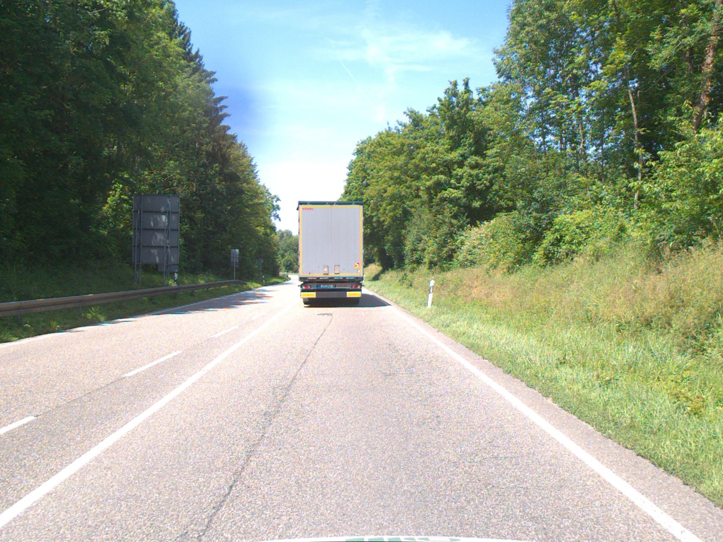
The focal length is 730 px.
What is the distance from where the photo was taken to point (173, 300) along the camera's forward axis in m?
33.1

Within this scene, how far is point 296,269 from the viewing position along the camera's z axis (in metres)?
27.8

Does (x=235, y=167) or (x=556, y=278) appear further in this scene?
(x=235, y=167)

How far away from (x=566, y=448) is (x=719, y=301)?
19.6 ft

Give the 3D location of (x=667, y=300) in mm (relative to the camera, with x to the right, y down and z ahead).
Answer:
(5638, 515, 13408)

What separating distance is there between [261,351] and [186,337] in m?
3.62

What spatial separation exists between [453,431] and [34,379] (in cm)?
641

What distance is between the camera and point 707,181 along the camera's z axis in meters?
15.1

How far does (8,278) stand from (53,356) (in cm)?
1289

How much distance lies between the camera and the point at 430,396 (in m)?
8.90

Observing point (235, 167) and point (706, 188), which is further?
point (235, 167)

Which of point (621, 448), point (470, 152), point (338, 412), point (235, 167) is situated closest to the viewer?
point (621, 448)

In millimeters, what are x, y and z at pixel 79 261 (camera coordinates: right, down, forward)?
(-13229, -418, 34253)

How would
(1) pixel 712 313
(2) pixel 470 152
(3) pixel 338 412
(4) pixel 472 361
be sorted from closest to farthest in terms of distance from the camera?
(3) pixel 338 412 → (1) pixel 712 313 → (4) pixel 472 361 → (2) pixel 470 152

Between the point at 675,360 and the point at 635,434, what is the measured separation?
15.0 feet

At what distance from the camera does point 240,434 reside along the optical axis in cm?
676

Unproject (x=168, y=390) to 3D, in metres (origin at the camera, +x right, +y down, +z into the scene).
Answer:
(-2.46, 1.45, 9.29)

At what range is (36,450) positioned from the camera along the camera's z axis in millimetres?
6126

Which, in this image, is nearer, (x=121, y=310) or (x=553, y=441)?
(x=553, y=441)

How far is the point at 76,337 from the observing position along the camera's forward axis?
1693 cm

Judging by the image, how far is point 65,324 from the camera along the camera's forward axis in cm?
2029

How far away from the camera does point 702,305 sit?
1164cm

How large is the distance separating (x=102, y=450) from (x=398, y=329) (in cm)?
1248
